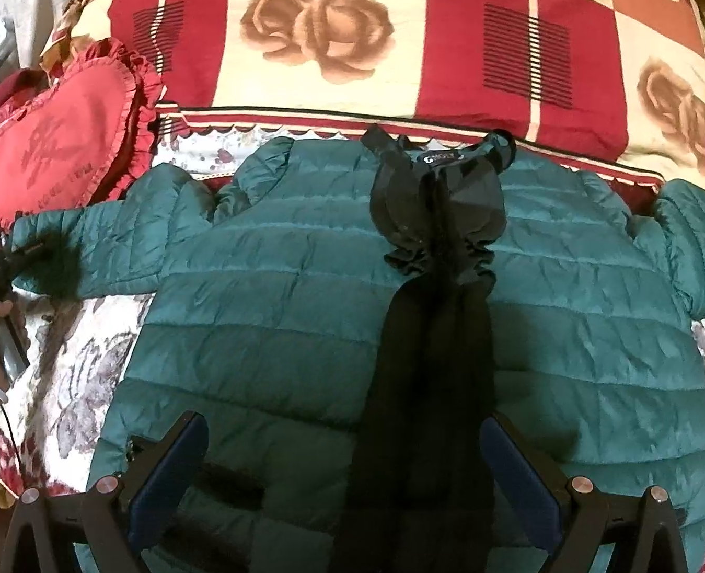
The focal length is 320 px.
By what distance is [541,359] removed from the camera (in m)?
0.158

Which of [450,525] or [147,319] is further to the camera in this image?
[147,319]

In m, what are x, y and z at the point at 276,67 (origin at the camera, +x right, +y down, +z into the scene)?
(-0.095, -0.295, 0.350)

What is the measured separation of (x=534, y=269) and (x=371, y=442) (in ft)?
0.526

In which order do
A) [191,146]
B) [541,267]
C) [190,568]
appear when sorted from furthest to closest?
1. [191,146]
2. [541,267]
3. [190,568]

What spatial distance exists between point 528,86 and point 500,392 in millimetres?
366

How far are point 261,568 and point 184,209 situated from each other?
309 millimetres

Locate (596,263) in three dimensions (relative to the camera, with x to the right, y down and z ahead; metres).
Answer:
(0.190, -0.024, 0.199)

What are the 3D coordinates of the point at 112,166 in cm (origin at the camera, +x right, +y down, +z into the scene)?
(-37.5, -20.5, 38.3)

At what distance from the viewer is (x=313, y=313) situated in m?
0.197

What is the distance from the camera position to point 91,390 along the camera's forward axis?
21.6 centimetres

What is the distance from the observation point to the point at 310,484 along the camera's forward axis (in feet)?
0.436

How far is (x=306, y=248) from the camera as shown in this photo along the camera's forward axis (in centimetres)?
24.1

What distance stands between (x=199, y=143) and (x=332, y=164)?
22.9 centimetres

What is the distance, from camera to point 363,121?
35.9 cm

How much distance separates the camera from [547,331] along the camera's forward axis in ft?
0.556

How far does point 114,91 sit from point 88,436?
51.7 centimetres

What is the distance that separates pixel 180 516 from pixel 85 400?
174mm

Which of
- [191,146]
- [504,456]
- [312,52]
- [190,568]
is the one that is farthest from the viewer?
[191,146]

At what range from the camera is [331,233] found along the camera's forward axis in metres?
0.253

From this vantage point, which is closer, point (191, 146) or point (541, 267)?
point (541, 267)

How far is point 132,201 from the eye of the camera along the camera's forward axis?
0.314m

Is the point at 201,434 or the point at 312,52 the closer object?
the point at 201,434
